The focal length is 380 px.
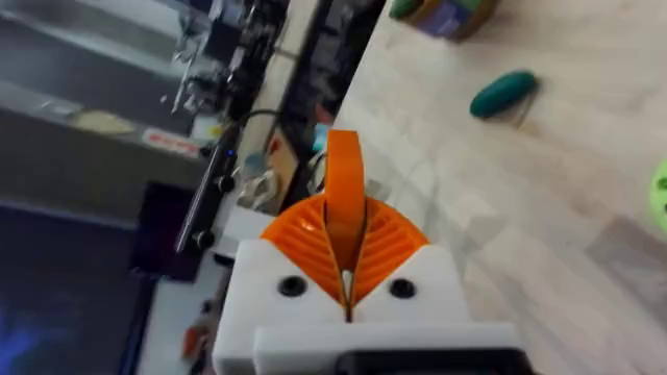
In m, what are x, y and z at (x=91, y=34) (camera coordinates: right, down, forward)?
(-2.706, -1.615, 4.167)

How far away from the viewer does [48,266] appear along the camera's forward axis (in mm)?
2229

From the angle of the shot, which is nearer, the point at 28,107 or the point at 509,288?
the point at 509,288

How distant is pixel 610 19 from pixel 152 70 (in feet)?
15.682

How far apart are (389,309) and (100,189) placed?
3.506 metres

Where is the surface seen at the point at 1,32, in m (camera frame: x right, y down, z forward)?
(-3.320, -1.475, 3.759)

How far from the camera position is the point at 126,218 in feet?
10.032

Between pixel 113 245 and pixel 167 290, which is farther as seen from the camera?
pixel 113 245

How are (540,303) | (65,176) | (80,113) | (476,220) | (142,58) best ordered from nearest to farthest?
1. (540,303)
2. (476,220)
3. (65,176)
4. (80,113)
5. (142,58)

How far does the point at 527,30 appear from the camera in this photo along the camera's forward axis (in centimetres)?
47.8

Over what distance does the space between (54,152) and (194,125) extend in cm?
151.5

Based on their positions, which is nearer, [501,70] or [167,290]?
[501,70]

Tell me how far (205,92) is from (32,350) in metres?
2.781

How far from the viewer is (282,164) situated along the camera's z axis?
1598 millimetres

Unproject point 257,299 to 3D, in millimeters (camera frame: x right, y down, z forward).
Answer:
(-26, 38, 124)

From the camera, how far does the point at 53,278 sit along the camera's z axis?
2.174 m

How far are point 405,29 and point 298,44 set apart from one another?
4.460ft

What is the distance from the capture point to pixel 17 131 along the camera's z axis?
115.74 inches

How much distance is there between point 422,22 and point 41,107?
3.750 m

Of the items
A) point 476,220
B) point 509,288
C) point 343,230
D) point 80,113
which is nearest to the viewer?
point 343,230

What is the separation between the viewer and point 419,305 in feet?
0.404

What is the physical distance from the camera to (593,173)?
13.70 inches

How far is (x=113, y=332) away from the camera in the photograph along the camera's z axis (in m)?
2.077
